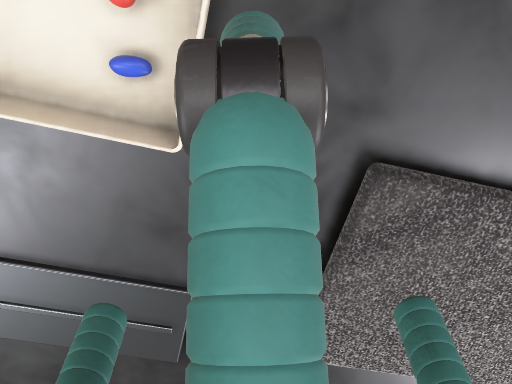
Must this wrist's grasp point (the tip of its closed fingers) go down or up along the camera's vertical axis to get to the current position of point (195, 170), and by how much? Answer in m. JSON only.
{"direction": "up", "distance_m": 0.017}

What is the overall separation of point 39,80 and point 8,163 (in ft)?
0.202

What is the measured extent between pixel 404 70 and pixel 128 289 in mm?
231

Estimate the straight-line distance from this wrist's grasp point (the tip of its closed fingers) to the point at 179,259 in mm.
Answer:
193

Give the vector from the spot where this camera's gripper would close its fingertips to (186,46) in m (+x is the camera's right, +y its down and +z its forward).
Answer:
(-0.008, -0.030, -0.083)

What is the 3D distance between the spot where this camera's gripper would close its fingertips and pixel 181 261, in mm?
194

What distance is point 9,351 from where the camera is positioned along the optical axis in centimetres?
36.2

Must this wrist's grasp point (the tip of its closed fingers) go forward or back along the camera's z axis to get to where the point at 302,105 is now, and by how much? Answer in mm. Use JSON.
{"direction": "back", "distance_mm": 85}

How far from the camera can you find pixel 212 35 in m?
0.235

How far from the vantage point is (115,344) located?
0.446 ft

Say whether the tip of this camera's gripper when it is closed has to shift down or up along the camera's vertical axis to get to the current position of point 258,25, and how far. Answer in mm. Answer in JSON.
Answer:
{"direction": "up", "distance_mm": 45}

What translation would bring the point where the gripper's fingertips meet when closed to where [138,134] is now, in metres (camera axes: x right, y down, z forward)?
(-0.064, -0.046, 0.111)

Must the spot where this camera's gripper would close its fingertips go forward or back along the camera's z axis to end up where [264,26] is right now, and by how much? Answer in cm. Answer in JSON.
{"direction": "back", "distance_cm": 4.9}

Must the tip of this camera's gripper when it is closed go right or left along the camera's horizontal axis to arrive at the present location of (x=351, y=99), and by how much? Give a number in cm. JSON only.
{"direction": "right", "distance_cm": 5.3}

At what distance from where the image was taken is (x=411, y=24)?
0.234m

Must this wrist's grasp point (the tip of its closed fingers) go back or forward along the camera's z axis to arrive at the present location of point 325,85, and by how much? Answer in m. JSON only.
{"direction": "back", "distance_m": 0.084}

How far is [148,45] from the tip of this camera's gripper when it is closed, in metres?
0.148

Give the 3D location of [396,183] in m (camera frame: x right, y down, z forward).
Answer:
(0.084, -0.005, 0.269)

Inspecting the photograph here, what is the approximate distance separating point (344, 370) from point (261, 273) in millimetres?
378

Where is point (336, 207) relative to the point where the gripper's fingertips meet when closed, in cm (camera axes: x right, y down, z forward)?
(5.2, -0.5, 16.1)
